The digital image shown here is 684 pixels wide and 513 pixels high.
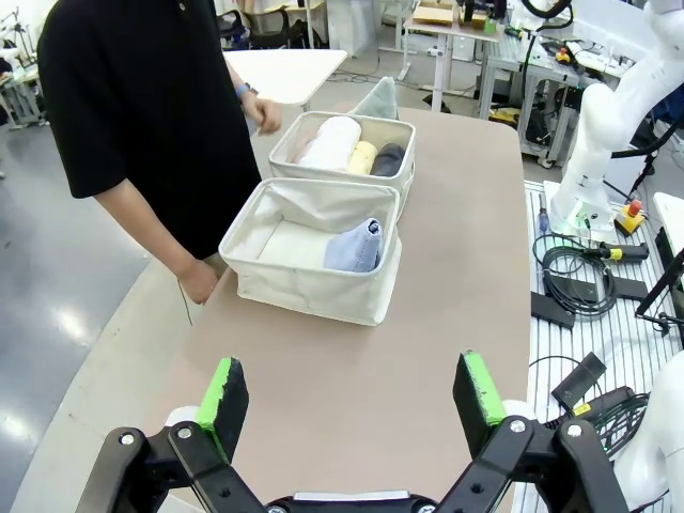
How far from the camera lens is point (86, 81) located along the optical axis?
50.7cm

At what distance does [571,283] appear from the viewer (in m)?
0.852

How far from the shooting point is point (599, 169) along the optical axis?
844 mm

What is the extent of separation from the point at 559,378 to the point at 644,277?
0.462 meters

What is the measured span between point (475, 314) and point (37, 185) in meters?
3.712

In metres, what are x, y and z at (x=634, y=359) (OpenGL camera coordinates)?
(0.702, -0.235, -0.712)

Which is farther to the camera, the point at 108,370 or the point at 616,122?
the point at 108,370

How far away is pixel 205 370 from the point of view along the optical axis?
615 mm

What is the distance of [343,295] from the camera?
0.613 meters

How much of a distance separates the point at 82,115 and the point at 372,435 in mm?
708

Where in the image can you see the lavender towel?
[355, 246]

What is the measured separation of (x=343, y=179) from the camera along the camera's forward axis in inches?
29.01

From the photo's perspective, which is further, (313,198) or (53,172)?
(53,172)

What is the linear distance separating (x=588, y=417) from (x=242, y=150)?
952 mm

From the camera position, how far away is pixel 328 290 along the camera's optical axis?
2.008 feet

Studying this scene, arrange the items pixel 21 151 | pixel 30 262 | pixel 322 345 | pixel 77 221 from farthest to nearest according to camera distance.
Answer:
pixel 21 151 > pixel 77 221 > pixel 30 262 > pixel 322 345

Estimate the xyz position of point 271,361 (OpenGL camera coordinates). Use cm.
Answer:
(-11.4, -16.8, -62.5)

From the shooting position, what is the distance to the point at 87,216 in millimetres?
2342
